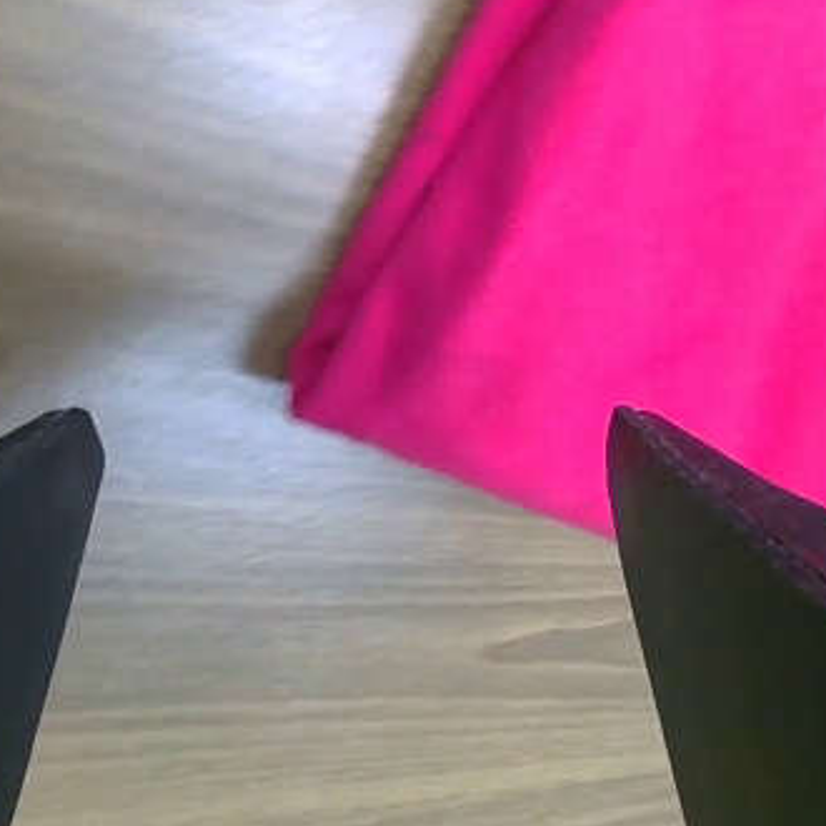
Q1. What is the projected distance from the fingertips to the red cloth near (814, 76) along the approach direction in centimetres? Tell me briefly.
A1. 9.8 cm more.

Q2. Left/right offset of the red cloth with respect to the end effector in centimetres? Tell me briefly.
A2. Close to 10.1 cm right.

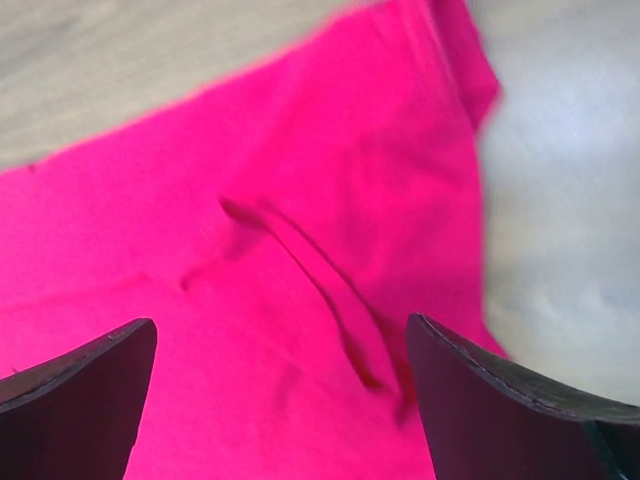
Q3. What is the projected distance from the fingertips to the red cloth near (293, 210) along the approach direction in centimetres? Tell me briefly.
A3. 9.7 cm more.

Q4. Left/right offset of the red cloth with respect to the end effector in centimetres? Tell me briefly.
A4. Close to 0.5 cm right.

